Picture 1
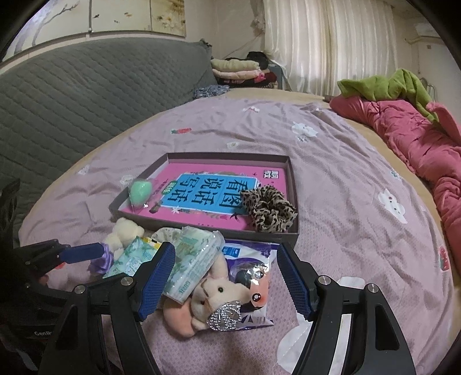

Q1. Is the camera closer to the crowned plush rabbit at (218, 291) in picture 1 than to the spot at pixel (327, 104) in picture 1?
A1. yes

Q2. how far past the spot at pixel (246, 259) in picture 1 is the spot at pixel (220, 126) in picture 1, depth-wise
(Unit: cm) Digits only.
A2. 41.8

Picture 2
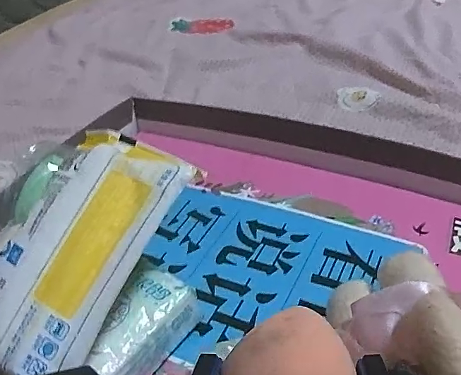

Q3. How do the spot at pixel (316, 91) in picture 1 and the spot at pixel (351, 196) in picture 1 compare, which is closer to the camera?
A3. spot at pixel (351, 196) in picture 1

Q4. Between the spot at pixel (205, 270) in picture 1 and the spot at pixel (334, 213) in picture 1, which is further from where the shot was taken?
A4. spot at pixel (334, 213) in picture 1

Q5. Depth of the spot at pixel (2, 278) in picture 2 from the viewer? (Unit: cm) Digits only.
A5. 15.7

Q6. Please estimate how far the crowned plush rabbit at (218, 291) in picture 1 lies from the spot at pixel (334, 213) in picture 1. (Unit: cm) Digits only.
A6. 23.3

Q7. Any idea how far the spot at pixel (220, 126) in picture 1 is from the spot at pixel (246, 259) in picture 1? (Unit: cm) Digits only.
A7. 52.9

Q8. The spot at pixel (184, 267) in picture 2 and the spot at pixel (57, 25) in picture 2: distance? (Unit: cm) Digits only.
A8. 48.4

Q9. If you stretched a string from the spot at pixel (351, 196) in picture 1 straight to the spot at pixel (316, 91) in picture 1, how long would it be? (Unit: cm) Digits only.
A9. 267.1

